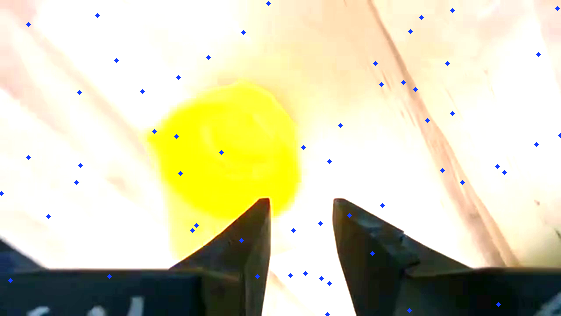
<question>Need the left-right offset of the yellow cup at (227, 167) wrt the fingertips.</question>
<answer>That's 4 centimeters left.</answer>
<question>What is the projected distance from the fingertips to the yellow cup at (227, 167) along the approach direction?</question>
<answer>Approximately 5 centimeters.</answer>
